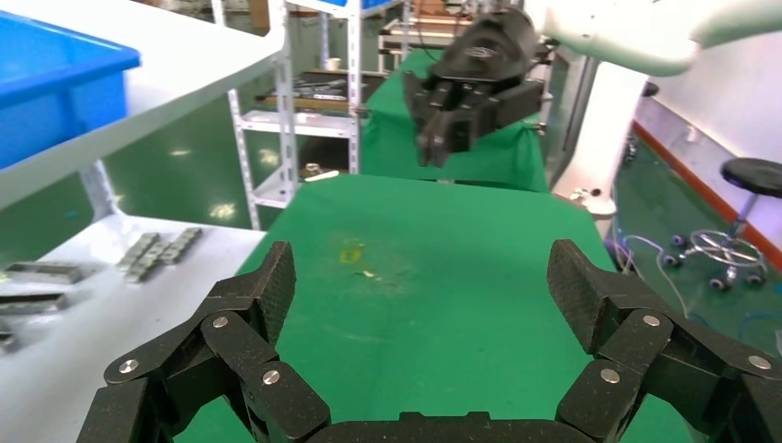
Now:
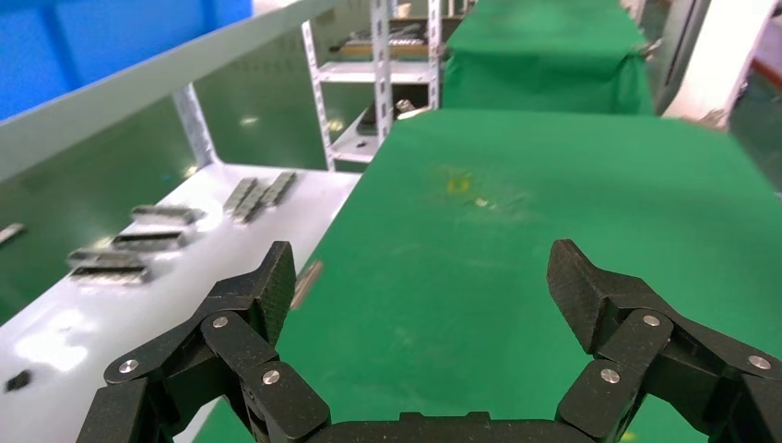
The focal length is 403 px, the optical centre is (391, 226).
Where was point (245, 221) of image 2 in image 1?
[140, 281]
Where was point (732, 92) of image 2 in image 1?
[614, 167]
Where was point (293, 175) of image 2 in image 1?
[199, 231]
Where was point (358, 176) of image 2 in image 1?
[262, 235]
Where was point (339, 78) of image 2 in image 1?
[262, 128]
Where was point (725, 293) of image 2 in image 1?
[562, 365]
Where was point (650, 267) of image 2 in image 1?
[506, 340]
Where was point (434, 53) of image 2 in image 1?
[353, 112]
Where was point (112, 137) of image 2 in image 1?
hidden
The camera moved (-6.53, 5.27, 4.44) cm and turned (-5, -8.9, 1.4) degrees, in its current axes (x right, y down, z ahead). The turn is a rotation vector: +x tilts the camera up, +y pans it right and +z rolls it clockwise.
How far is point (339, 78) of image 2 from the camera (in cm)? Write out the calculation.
In image 1: (262, 128)
Lens distortion: small
With the camera's turn undone = (262, 128) rotated by (5, 8.9, -1.4) degrees = (323, 97)
Shift in y = 97 − 78 = 19 px
Pixels from centre = 97 − 226 = -129 px
Depth = (focal length × move down − pixels from centre × move ahead) / shift = (403 × 5.27 − (-129) × 4.44) / 19 = (2123.81 − (-572.76)) / 19 = 2696.57 / 19 = 141.9 cm
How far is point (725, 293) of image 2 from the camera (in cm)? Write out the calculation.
In image 1: (562, 365)
Lens distortion: small
With the camera's turn undone = (562, 365) rotated by (5, 8.9, -1.4) degrees = (639, 331)
Shift in x = 639 − 725 = -86 px
Pixels from centre = 639 − 391 = 248 px
Depth = (focal length × move right − pixels from centre × move ahead) / shift = (403 × (-6.53) − 248 × 4.44) / (-86) = (-2631.59 − 1101.12) / (-86) = -3732.71 / (-86) = 43.4 cm
